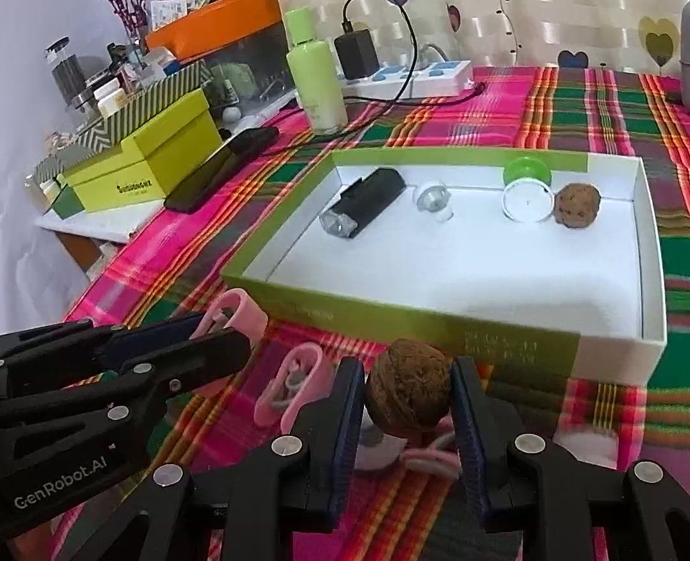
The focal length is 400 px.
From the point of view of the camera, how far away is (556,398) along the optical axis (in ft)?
0.497

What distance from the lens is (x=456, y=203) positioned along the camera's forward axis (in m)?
0.269

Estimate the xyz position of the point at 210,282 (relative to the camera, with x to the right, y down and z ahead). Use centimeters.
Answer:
(-10.7, 0.2, 30.3)

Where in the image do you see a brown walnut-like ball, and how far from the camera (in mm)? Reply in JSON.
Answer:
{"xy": [576, 205], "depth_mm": 201}

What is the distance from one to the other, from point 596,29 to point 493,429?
0.565 meters

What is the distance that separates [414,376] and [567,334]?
7.3cm

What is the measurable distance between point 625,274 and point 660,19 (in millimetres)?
450

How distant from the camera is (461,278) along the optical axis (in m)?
0.221

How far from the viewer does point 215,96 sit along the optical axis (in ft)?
2.041

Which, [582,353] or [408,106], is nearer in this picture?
[582,353]

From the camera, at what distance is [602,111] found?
0.313 meters

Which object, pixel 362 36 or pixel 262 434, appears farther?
pixel 362 36

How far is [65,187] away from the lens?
2.015ft

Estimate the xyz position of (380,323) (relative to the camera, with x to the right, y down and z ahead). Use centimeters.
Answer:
(1.7, 2.1, 19.1)

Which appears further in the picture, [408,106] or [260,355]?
[408,106]

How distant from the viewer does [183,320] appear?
0.168 metres

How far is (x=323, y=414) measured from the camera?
0.303 feet

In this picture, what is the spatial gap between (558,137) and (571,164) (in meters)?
0.099
